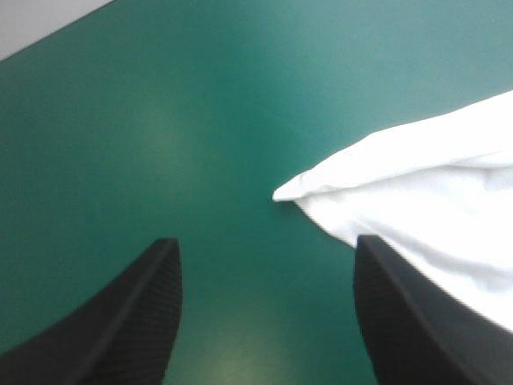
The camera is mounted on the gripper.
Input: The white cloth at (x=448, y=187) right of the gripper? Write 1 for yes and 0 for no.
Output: 1
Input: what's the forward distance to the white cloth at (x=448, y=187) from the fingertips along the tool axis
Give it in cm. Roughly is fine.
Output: 19 cm
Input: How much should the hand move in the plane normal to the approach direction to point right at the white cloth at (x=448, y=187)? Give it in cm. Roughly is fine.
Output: 14 cm to the right / 7 cm down
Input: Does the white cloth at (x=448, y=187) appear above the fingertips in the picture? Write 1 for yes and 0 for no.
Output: 1
